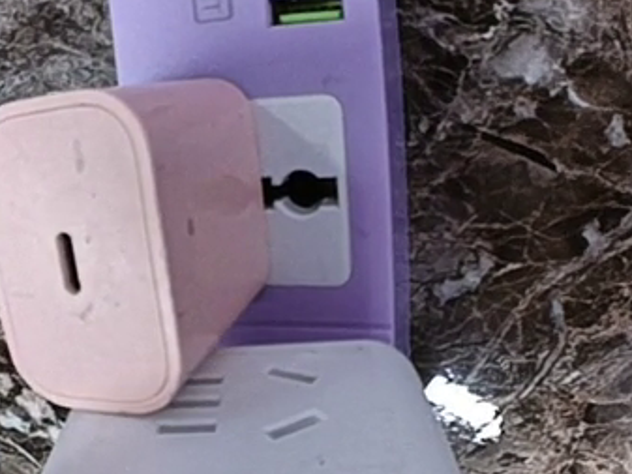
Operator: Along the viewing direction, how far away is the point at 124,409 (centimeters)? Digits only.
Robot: 8.1
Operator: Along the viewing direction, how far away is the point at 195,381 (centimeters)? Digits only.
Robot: 9.1
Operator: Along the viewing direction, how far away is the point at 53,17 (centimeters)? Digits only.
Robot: 14.4
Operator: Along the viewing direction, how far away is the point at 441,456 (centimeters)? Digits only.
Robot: 7.6
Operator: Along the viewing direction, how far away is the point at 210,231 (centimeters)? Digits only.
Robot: 8.6
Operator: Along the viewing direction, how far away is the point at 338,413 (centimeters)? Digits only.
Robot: 8.3
